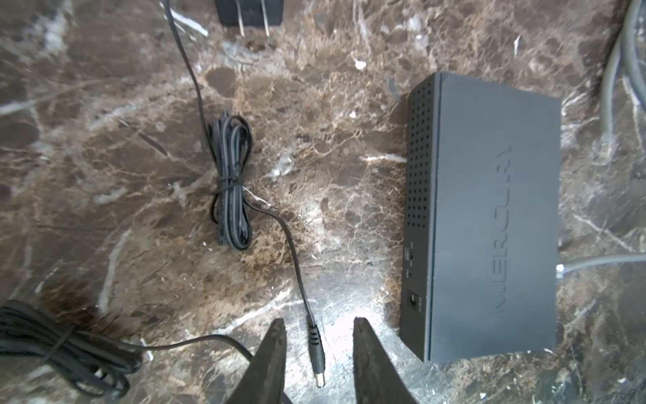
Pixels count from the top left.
- Roughly how far is the switch at (490, 216) from the plug at (315, 349) in the actual scene?
- 131 mm
- From this vantage point, how far off is the plug at (315, 349)?
- 134 mm
- Which one is closer to the lens, the surface at (479, 179) or the marble table at (104, 157), in this image?
- the marble table at (104, 157)
